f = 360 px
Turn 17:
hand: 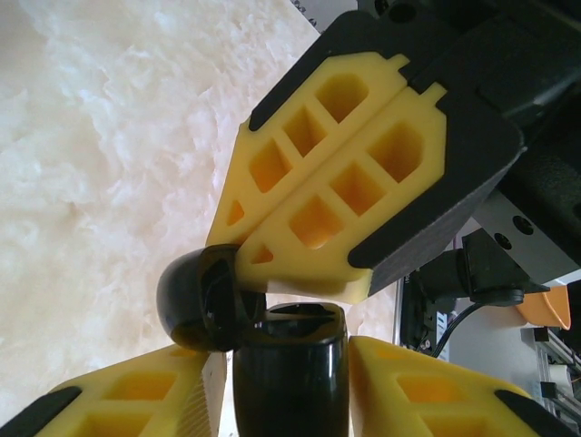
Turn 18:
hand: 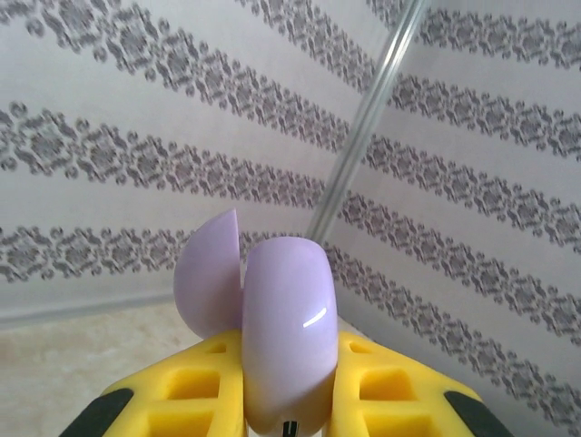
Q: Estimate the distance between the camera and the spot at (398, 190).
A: around 74.8cm
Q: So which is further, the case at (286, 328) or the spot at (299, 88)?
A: the spot at (299, 88)
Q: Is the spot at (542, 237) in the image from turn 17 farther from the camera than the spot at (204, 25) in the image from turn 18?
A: no
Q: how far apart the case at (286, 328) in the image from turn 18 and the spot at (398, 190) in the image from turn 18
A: around 72.7cm
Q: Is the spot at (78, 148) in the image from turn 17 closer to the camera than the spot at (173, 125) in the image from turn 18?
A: yes
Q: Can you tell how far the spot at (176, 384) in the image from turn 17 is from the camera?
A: around 6.8cm
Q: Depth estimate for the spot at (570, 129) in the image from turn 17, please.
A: around 8.4cm
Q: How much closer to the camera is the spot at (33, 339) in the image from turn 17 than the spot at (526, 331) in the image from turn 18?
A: 40.6cm
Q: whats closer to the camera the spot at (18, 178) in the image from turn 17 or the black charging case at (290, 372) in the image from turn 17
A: the black charging case at (290, 372) in the image from turn 17
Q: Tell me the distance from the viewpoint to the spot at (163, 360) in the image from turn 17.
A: around 7.7cm
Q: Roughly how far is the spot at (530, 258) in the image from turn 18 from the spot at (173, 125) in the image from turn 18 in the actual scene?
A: around 61.6cm
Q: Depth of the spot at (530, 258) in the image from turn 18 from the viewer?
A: around 60.6cm
